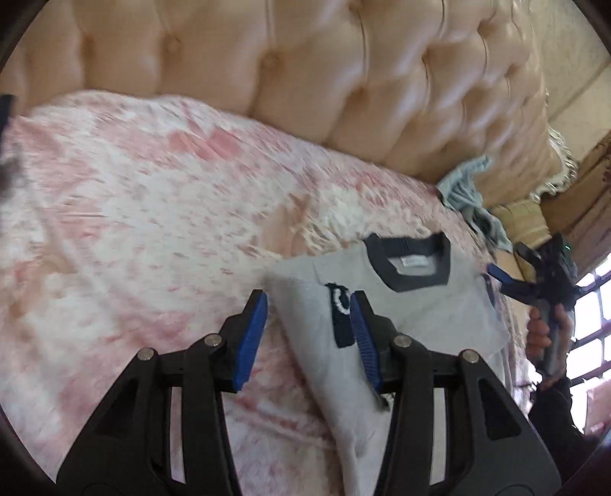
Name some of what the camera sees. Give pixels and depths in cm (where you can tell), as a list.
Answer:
- tufted beige headboard (343, 84): 26.3 cm
- grey sweater (427, 305): 21.2 cm
- pink floral bedspread (133, 213): 11.3 cm
- window (591, 324)
- dark collar (408, 263): 23.2 cm

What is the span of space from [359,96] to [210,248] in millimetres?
292

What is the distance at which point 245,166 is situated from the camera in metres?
0.19

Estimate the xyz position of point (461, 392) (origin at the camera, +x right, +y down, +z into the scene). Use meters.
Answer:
(0.047, 0.046, 0.050)

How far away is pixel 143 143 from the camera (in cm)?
14.0

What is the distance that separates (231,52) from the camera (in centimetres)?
19.9

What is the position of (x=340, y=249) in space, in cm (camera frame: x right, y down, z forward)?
(2.8, 0.5, 20.2)

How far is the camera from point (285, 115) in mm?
293

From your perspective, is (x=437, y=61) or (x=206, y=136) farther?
(x=437, y=61)

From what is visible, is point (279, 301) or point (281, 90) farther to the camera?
point (281, 90)

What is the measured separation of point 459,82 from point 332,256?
37.7 cm

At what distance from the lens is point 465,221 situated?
438 millimetres

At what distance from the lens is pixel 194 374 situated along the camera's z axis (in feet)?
0.19

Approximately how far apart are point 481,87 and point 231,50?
42.5cm

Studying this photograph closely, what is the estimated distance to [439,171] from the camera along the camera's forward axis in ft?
1.49

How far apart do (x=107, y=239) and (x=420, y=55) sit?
0.40 m

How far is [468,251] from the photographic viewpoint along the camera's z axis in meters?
0.36

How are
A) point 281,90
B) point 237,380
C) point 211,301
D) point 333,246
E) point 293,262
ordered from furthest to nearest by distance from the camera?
point 281,90
point 333,246
point 293,262
point 211,301
point 237,380
